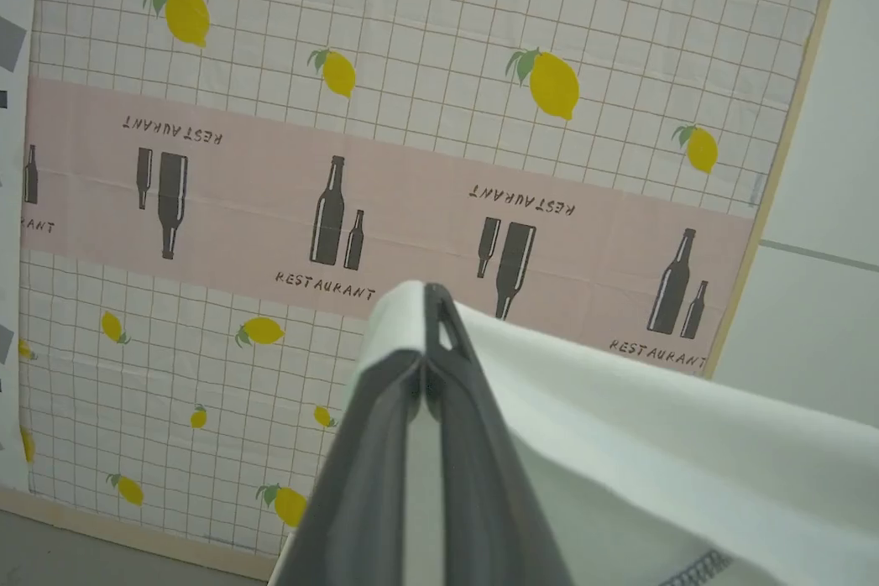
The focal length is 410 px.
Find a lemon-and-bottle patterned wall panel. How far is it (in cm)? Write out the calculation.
Location: (375, 192)
Opposite edges: (23, 268), (736, 268)
Apparent span = 736 - 23 = 713 px
Physical span ≈ 127.3 cm
Distance = focal length · physical span / apparent span = 410 · 127.3 / 713 = 73.2 cm
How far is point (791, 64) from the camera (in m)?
0.626
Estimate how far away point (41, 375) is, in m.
0.783
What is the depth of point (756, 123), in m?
0.644
